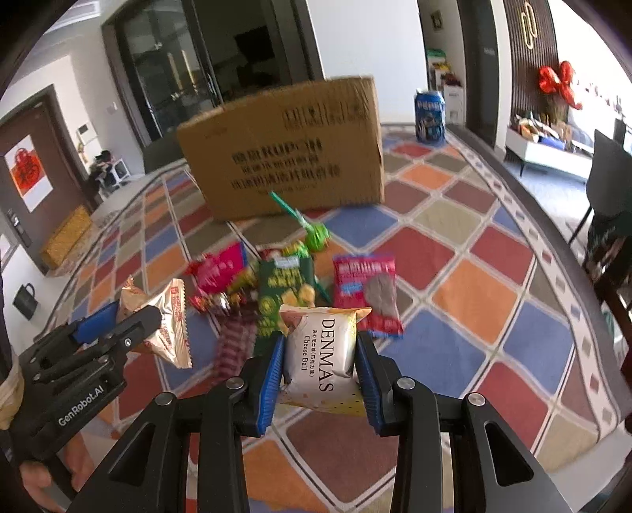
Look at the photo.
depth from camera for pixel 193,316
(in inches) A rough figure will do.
About 9 inches

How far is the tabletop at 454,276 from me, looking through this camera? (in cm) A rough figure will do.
About 20 centimeters

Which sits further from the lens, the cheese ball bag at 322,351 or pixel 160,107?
Pixel 160,107

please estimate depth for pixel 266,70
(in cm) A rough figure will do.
About 253 centimeters

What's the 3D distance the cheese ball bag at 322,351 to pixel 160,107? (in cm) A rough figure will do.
About 218 centimeters

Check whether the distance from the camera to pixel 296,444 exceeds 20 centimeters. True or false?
False

